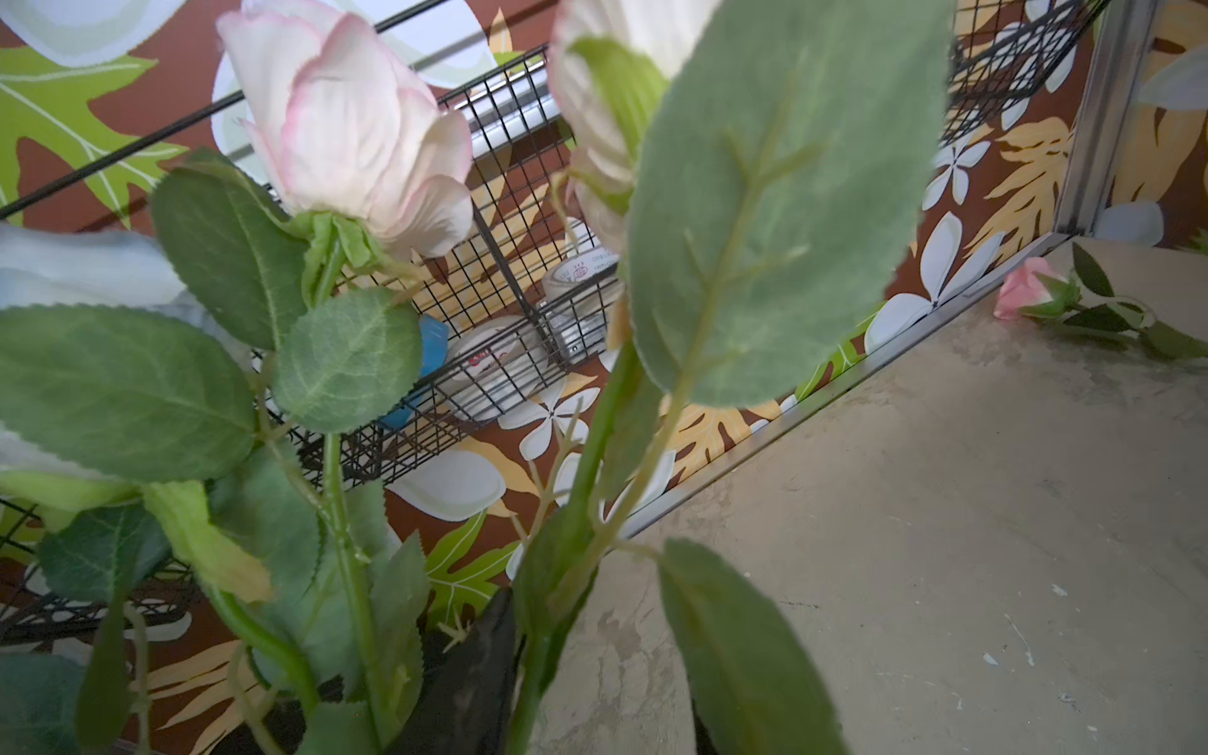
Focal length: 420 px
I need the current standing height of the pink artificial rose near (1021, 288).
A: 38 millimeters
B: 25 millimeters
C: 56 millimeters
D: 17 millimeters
C: 56 millimeters
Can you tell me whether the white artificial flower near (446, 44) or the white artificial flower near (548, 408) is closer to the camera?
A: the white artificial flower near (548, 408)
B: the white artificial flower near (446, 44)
B: the white artificial flower near (446, 44)
